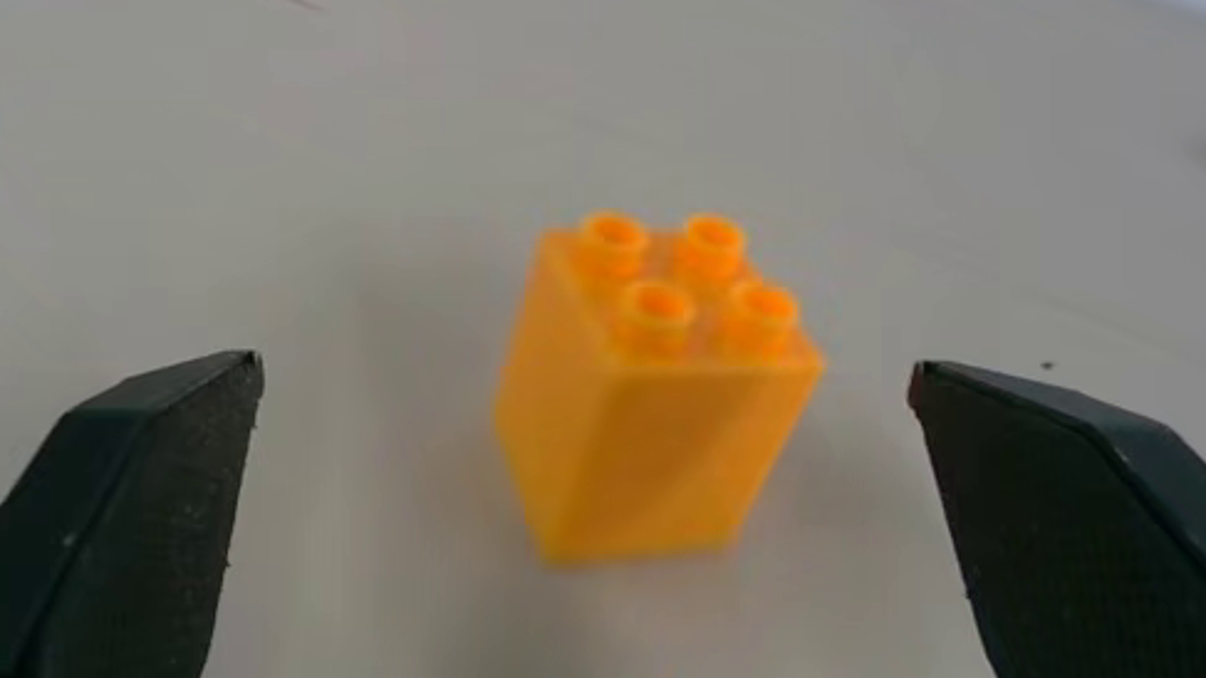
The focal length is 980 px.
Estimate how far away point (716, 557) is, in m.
0.159
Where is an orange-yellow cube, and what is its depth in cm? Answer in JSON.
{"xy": [652, 382], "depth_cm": 14.1}
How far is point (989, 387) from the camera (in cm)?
8.9
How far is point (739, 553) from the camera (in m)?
0.160
